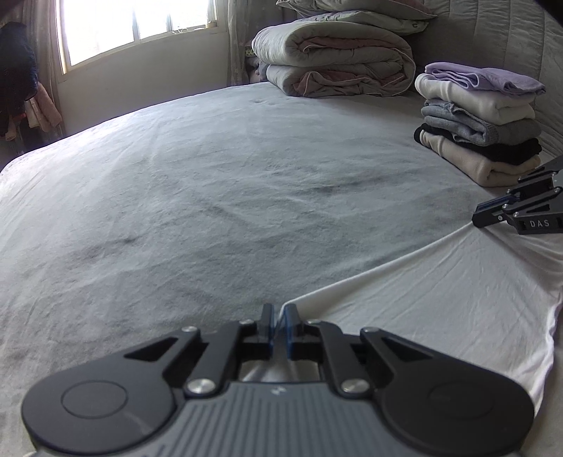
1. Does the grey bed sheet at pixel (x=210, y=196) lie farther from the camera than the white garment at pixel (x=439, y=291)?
yes
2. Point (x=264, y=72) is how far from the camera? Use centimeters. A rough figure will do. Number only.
134
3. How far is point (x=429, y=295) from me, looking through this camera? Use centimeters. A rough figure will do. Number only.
17
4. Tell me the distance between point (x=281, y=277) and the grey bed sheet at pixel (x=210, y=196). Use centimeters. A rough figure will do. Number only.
15
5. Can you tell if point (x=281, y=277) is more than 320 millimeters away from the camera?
no
